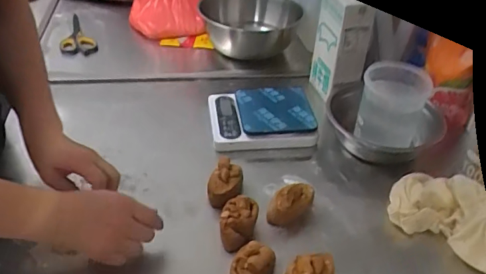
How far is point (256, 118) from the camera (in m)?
0.79
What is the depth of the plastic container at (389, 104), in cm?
74.7
